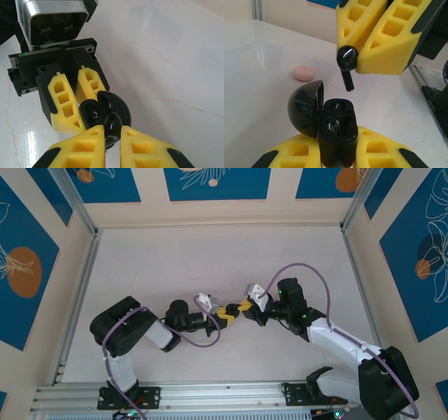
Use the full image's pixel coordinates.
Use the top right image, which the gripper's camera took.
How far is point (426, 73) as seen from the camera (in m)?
0.562

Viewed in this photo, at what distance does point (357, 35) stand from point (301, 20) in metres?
0.633

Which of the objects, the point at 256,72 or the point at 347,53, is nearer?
the point at 347,53

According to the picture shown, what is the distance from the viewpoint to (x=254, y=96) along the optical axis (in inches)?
9.37

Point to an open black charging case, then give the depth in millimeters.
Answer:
[337, 136], 64 millimeters

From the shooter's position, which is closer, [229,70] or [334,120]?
[334,120]

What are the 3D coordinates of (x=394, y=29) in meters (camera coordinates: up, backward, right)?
(0.033, -0.082, 0.035)

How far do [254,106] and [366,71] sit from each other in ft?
0.672

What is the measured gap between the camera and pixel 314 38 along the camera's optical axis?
585 mm

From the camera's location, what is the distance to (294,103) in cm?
6.7

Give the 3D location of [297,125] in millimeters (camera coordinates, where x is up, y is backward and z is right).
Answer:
(-19, -63, -18)

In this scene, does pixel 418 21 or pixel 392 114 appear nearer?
pixel 418 21

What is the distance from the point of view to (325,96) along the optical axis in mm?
282

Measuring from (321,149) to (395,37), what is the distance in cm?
7.1

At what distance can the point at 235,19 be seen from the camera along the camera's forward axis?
0.572 m

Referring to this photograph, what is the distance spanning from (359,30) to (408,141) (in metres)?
0.226

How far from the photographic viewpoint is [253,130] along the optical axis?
0.187 meters

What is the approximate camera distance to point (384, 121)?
0.854 feet

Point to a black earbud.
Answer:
(347, 57)
